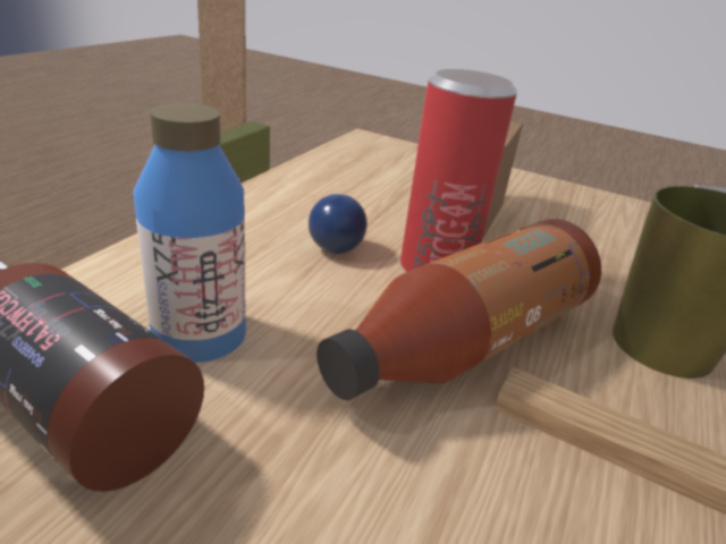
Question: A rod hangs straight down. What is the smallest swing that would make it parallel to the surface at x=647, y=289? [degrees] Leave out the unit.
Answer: 4

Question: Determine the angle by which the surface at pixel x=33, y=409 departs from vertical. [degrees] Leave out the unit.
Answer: 20

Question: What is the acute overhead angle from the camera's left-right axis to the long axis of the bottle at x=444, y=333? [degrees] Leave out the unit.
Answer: 41

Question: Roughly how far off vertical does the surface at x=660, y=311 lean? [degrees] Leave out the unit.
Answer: 5

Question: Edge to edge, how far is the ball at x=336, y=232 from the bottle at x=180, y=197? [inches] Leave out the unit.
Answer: 3

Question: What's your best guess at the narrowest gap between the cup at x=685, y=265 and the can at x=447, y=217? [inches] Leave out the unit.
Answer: 3

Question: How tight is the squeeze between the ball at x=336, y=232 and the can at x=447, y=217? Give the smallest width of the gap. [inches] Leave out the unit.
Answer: 1

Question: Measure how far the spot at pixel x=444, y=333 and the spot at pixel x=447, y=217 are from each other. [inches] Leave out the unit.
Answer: 4

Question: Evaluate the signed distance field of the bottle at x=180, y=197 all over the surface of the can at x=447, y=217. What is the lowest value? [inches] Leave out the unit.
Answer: 5

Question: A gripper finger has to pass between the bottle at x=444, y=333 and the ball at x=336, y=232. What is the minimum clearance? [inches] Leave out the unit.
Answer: 3

